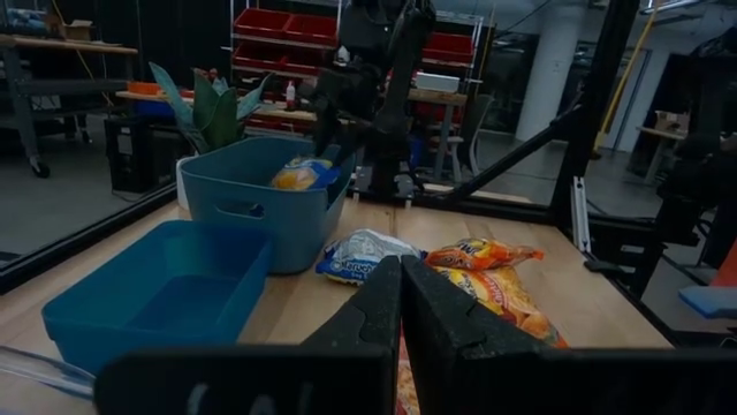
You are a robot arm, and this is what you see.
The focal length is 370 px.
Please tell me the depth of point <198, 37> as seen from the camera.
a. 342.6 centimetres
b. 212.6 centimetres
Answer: a
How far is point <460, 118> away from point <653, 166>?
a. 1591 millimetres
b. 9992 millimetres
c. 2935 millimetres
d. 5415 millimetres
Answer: c
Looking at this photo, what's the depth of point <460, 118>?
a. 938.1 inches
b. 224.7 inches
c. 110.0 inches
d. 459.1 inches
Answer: c
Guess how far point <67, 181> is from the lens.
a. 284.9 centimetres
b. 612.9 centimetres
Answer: a
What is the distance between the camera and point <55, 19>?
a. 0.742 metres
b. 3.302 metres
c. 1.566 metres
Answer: b
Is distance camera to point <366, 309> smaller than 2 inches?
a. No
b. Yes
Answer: a
